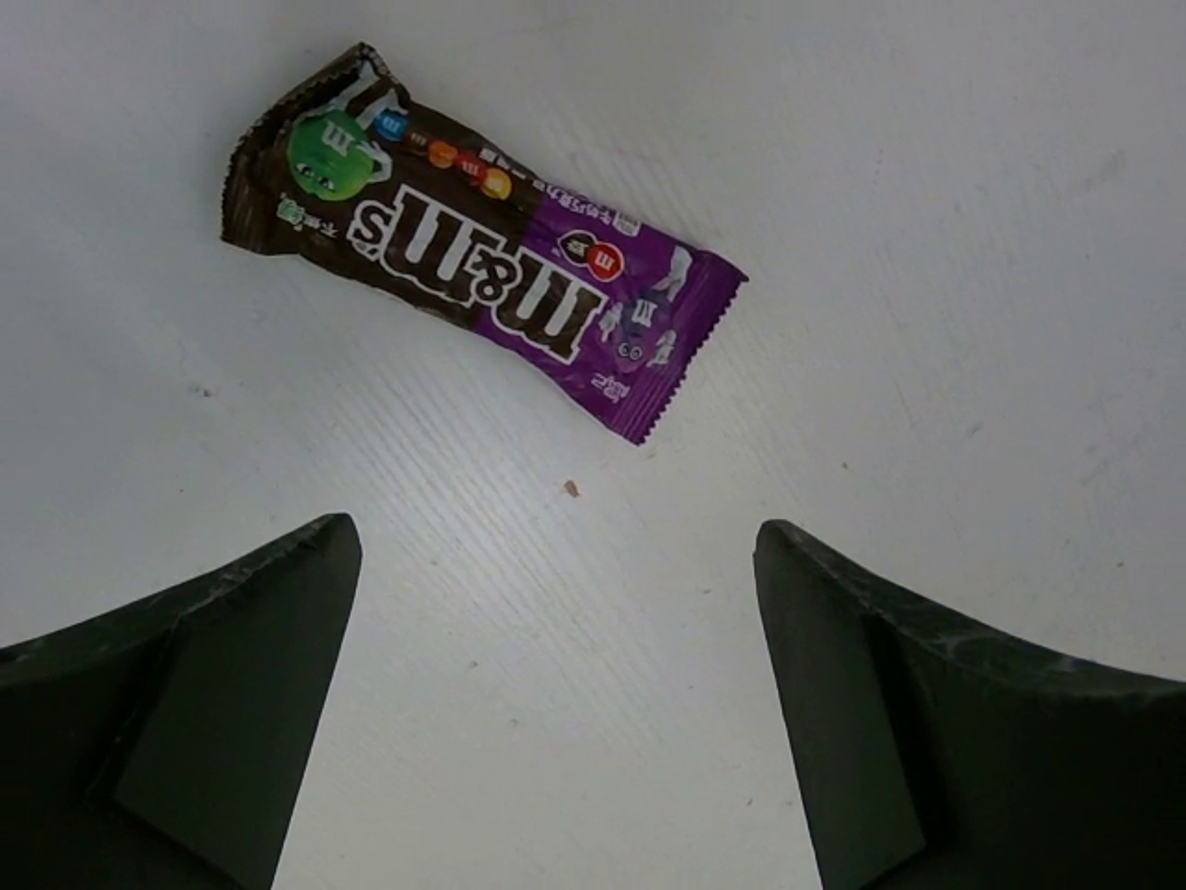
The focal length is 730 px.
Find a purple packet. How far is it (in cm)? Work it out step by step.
Pixel: (353, 177)
Endpoints: (259, 120), (683, 375)
Size in the image = √((683 − 259)² + (375 − 120)²) = 495 px
True size ≈ 13.4 cm
Distance from the camera = focal length × true size ÷ size in the image = 730 × 13.4 ÷ 495 = 19.8 cm
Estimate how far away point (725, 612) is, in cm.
28.5
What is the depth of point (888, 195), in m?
0.23
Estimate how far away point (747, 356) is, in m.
0.24
